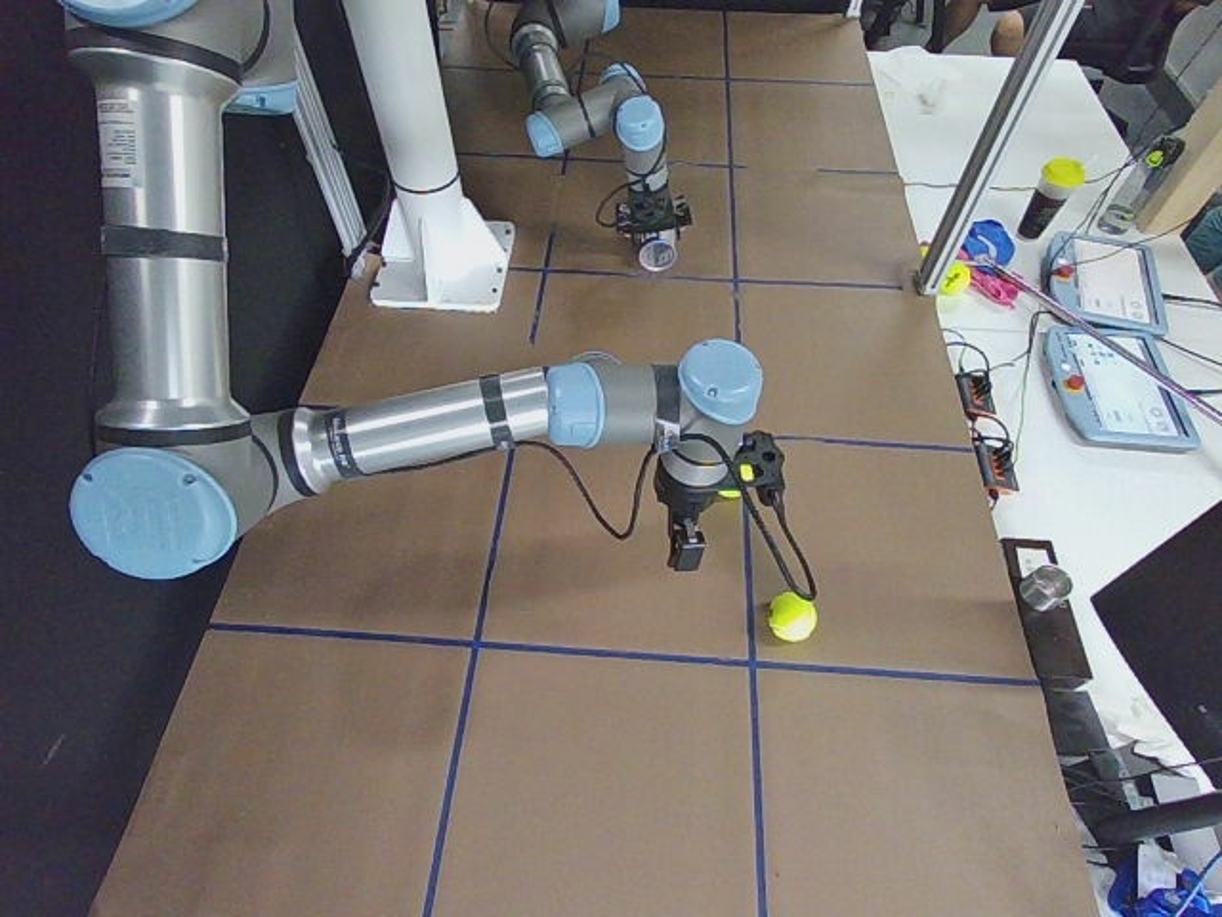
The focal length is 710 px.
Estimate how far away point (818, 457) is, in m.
1.21
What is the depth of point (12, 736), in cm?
80.6
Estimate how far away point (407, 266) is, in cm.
145.5
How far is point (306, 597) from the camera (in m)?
1.06
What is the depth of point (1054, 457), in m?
1.34
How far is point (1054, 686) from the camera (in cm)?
106.3
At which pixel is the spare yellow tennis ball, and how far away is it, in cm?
(955, 279), 155.1 cm
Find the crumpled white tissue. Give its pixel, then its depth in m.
(919, 81), 2.107 m
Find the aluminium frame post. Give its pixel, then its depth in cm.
(1049, 29), 101.5 cm
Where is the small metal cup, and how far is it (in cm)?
(1043, 589), 107.7 cm
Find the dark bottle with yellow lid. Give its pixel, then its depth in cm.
(1058, 176), 155.9 cm
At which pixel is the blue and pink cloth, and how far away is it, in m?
(991, 239), 1.680 m
